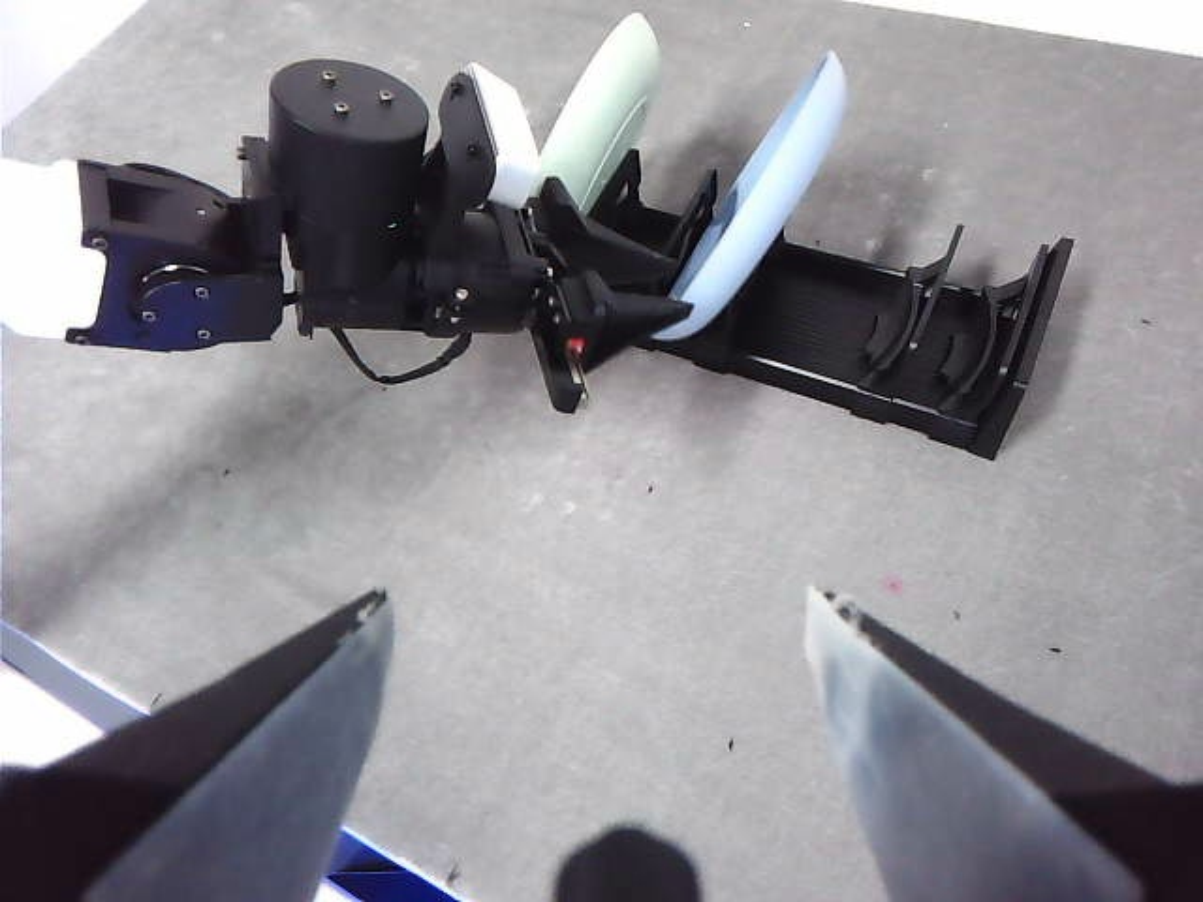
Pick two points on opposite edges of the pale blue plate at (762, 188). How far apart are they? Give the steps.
Physical size ≈ 16.7 cm
Edges: (667, 341), (843, 77)
Apparent size = sqrt((843 - 667)^2 + (341 - 77)^2) = 317 px
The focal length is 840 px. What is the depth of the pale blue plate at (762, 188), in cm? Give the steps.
Distance from the camera = focal length * physical size / apparent size = 840 * 16.7 / 317 = 44.3 cm
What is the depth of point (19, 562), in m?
0.579
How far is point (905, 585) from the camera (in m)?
0.497
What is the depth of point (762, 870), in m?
0.432
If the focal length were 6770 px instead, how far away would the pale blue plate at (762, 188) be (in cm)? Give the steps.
Distance from the camera = focal length * physical size / apparent size = 6770 * 16.7 / 317 = 356.7 cm
